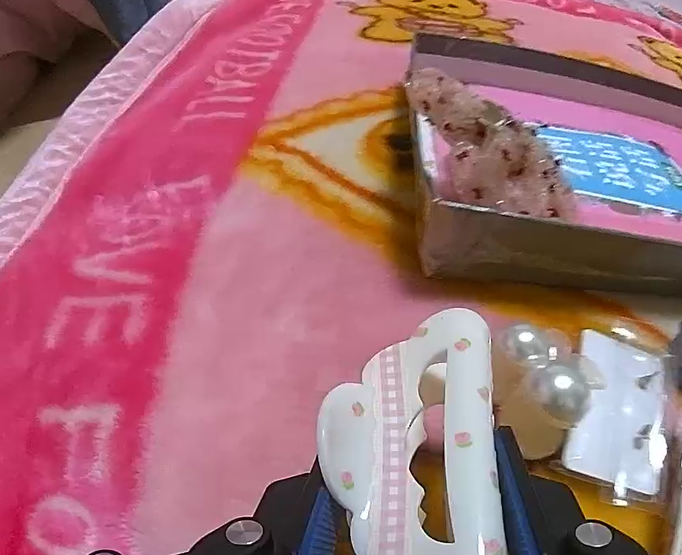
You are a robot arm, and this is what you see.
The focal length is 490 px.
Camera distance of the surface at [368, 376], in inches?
About 4.5 inches.
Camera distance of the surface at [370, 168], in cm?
About 27.2 centimeters.
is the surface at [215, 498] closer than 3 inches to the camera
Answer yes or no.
No.
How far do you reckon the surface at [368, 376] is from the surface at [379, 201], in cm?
About 15.2 centimeters.
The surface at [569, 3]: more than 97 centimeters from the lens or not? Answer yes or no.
No.
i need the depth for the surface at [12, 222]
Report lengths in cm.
About 23.8 centimeters.
